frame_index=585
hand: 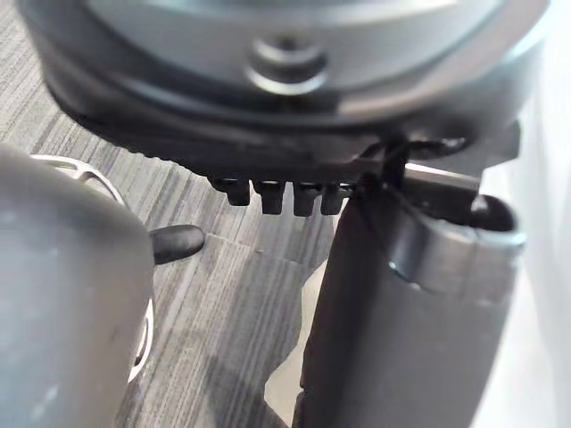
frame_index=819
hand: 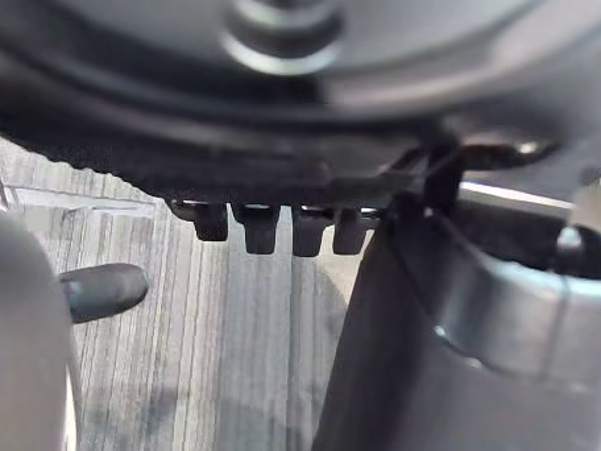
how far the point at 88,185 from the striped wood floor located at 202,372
319 millimetres
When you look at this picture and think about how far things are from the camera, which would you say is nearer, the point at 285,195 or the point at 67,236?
The point at 285,195
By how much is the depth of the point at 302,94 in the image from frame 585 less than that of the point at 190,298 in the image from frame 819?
537 millimetres
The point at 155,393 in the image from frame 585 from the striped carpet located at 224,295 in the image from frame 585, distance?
215 millimetres
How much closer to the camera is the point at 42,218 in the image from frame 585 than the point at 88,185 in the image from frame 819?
516 millimetres
